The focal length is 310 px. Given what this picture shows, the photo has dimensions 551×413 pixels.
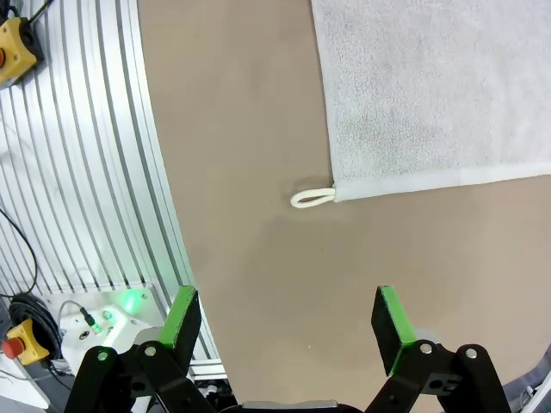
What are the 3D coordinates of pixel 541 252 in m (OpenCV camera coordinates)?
(0.356, 0.052, 0.307)

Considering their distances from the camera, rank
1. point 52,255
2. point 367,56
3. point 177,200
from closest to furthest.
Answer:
point 367,56 → point 177,200 → point 52,255

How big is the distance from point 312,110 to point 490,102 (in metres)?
0.18

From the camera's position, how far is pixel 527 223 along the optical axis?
288 mm

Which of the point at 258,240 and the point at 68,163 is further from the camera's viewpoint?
the point at 68,163

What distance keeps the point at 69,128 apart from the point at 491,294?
23.84 inches

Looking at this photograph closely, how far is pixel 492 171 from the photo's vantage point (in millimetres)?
261

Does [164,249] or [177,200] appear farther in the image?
[164,249]

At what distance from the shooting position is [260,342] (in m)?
0.32

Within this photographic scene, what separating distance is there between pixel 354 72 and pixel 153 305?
1.395 feet

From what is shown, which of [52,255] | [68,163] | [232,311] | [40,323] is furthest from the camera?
[40,323]

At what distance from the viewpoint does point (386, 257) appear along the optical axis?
0.951 ft

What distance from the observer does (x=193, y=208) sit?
26.1cm

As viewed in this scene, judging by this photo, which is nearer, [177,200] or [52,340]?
[177,200]

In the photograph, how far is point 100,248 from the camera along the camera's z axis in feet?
1.39

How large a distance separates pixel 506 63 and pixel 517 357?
49.3 cm

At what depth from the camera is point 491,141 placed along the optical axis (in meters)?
0.25

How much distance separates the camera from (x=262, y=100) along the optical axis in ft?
0.76

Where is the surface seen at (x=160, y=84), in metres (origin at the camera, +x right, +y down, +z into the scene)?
(-0.092, -0.102, 0.220)

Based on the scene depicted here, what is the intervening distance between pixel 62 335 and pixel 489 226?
26.85 inches

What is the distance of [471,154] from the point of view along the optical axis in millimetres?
253

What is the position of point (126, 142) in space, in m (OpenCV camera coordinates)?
(-0.197, -0.094, 0.369)

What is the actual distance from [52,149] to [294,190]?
14.26 inches
